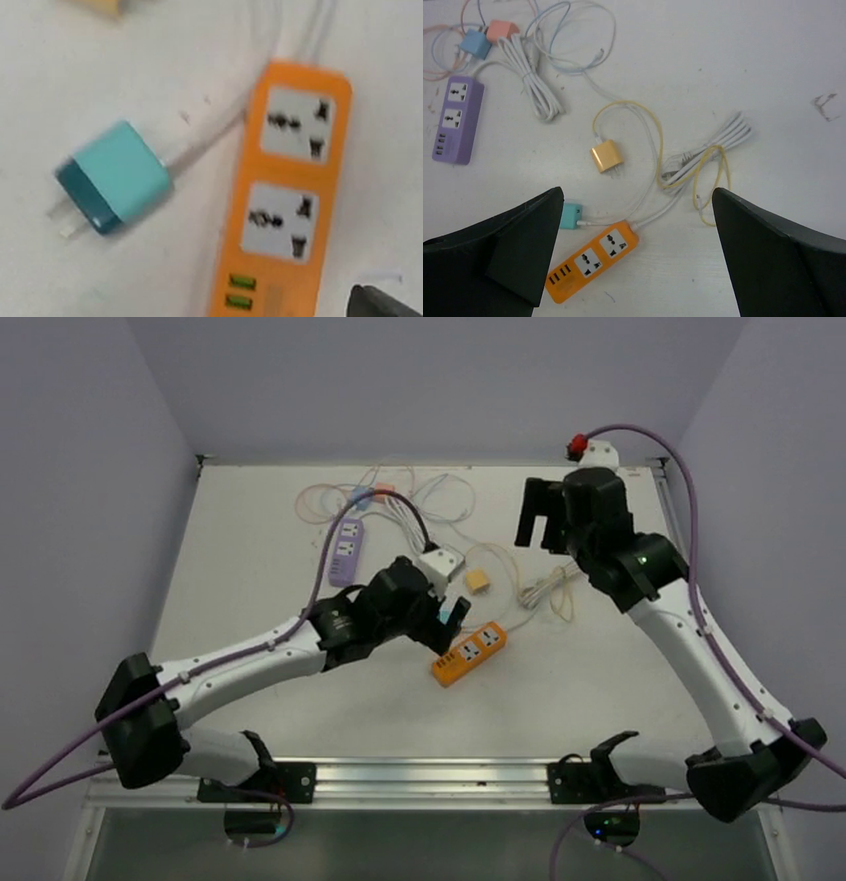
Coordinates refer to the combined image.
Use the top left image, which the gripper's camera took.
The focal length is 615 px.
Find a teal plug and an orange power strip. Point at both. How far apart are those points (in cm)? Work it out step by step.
Teal plug: at (112, 179), depth ≈ 28.3 cm
Orange power strip: at (280, 225), depth ≈ 28.5 cm
Difference across the image ≈ 8.1 cm
Depth difference = 28.5 − 28.3 = 0.2 cm
Straight-line distance = √(difference across the image² + depth difference²) = √(8.1² + 0.2²) = 8.1 cm
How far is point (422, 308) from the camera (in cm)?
31.3
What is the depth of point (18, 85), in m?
0.313
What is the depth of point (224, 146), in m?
0.316
